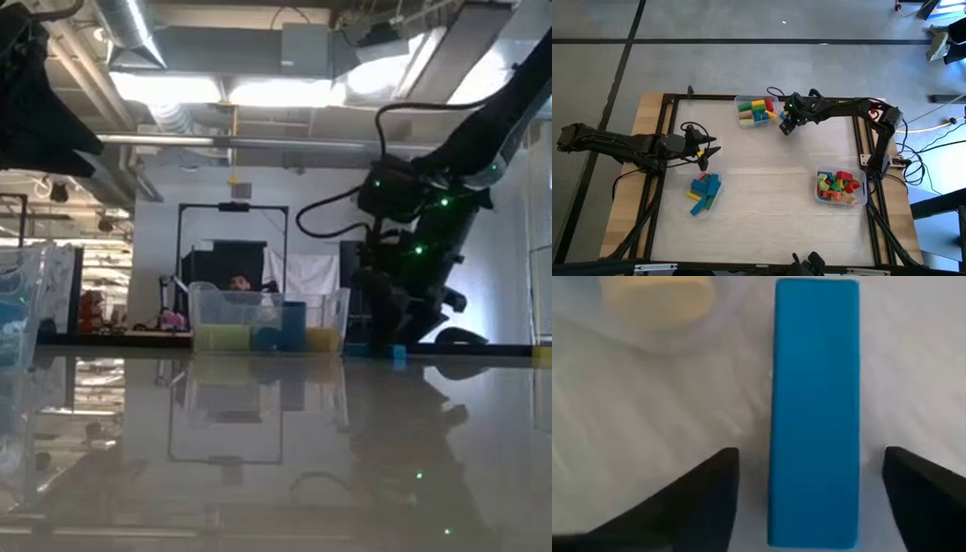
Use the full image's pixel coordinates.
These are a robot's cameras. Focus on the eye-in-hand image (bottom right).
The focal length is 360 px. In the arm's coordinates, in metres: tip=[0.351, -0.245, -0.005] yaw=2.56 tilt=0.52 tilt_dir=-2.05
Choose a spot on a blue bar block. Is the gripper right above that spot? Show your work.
Blue bar block: pixel (815, 411)
Where the gripper would land: (810, 472)
Gap right in the image ≈ 0.000 m
Gap up in the image ≈ 0.016 m
Image right, in the arm's axes = (cos(yaw), sin(yaw)) = (cos(2.56), sin(2.56)) = (-0.836, 0.549)
Image up, in the arm's axes = (-sin(yaw), cos(yaw)) = (-0.549, -0.836)
Move = gap right · image right + gap up · image up = 0.000 · (-0.836, 0.549) + 0.016 · (-0.549, -0.836) = (-0.009, -0.013) m
New position = tip + move = (0.351, -0.245) + (-0.009, -0.013) = (0.342, -0.258) m
Distance to move = √((-0.009)² + (-0.013)²) = 0.016 m
Lined up (within 0.02 m)? 0.016 < 0.02, so yes
